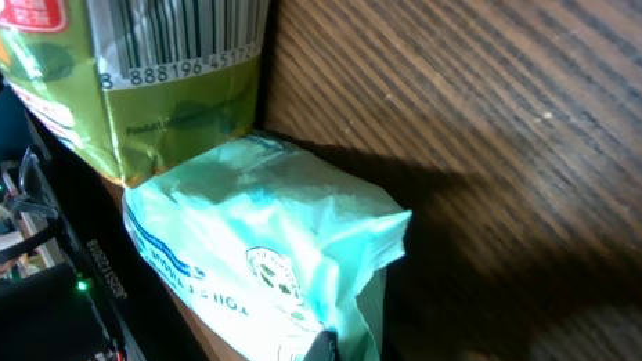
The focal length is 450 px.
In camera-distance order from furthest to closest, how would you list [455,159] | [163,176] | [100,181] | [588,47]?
[100,181] > [163,176] > [455,159] > [588,47]

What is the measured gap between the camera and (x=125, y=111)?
8.6 cm

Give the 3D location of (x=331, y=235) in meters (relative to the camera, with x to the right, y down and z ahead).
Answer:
(0.002, 0.009, 0.075)

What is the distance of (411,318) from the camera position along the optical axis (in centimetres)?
9.9

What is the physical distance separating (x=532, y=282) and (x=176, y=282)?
0.08 meters

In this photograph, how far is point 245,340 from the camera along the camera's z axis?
11.1 cm

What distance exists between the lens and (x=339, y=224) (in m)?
0.08

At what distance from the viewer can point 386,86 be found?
0.08 m

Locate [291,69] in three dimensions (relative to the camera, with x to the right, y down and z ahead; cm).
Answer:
(-0.6, -2.5, 10.3)

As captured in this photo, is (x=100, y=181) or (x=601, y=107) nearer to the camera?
(x=601, y=107)

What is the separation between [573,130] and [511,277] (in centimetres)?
2.8

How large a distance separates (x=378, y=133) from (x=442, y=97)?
0.058ft

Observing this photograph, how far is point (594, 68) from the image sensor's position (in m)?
0.05

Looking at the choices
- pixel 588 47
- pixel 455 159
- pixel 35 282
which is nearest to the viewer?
pixel 588 47

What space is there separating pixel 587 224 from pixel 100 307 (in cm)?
27.4

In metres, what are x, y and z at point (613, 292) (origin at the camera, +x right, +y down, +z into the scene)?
(0.042, 0.016, 0.061)

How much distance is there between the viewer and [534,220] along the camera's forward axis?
6.7cm

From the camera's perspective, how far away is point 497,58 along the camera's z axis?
63mm

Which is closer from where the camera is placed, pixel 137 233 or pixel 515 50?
pixel 515 50

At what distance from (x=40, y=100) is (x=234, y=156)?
0.04 metres

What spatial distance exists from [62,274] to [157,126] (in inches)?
8.68

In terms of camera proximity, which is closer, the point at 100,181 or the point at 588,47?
the point at 588,47

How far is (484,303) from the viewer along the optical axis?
8.0cm
